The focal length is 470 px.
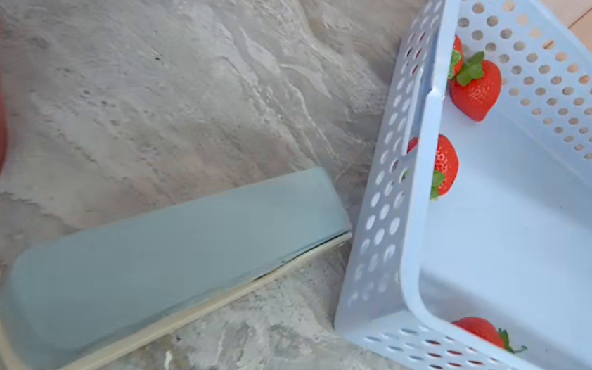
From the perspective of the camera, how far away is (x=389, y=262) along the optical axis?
21.7 centimetres

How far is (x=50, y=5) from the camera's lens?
25.5 centimetres

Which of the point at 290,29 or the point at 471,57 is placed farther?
the point at 471,57

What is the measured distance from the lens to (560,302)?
0.340m

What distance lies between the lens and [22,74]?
0.778ft

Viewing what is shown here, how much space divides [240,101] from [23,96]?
9.9 cm

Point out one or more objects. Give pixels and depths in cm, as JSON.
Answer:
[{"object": "pale blue-grey flat case", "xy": [164, 269], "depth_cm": 16.9}]

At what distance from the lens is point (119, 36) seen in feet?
0.868

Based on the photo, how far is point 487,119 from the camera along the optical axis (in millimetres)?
375

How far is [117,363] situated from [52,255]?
2.85 inches

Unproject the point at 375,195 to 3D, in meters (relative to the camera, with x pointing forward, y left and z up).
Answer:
(0.273, -0.048, -0.007)

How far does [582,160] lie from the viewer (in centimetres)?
39.5

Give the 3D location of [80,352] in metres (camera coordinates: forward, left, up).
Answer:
(0.147, 0.061, -0.047)

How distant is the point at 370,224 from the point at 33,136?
0.160 m

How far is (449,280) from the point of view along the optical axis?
0.300 meters

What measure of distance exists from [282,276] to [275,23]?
0.153 metres

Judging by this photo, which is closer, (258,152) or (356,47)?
(258,152)

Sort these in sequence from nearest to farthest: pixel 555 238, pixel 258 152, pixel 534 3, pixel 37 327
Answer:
1. pixel 37 327
2. pixel 258 152
3. pixel 534 3
4. pixel 555 238
